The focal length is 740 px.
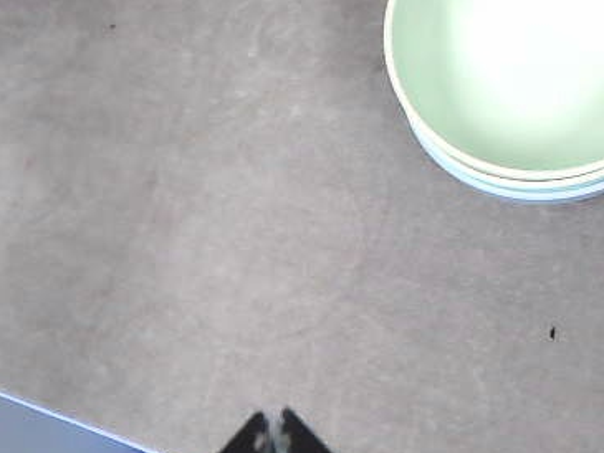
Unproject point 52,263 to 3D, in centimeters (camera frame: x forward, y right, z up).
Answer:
(47.2, -16.0, -2.4)

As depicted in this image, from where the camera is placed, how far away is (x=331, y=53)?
46.1 centimetres

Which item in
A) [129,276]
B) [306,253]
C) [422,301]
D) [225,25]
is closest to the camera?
[422,301]

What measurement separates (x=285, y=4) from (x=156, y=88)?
98 millimetres

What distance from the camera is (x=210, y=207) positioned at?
452 mm

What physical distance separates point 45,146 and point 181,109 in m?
0.099

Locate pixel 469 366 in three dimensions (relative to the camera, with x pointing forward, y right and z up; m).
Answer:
(0.382, 0.086, -0.072)

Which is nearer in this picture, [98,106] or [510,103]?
[510,103]

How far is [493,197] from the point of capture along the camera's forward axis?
1.333ft

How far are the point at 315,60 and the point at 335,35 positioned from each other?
0.019 m

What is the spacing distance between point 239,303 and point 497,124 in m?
0.173

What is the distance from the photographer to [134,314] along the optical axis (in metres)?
0.445

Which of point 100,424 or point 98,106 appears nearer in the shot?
point 100,424

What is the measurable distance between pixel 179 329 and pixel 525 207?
0.673 feet

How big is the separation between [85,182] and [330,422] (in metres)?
0.224

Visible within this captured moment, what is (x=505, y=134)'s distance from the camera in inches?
16.19

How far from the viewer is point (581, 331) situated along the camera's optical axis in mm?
373

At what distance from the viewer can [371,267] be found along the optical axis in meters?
0.413

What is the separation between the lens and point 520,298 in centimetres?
38.6

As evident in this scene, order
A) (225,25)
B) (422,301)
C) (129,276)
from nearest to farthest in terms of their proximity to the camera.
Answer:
1. (422,301)
2. (129,276)
3. (225,25)

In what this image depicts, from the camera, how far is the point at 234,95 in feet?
1.546

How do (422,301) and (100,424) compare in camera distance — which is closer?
(422,301)

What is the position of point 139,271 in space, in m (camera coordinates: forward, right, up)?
(0.452, -0.099, -0.028)
